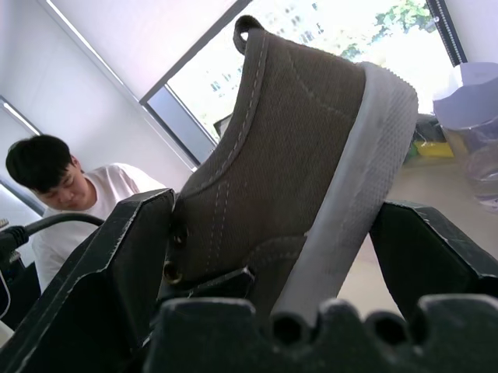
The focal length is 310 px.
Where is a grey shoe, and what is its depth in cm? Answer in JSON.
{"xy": [292, 186], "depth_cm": 9.3}
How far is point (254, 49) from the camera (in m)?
0.09
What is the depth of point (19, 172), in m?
0.89
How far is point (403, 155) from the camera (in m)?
0.09
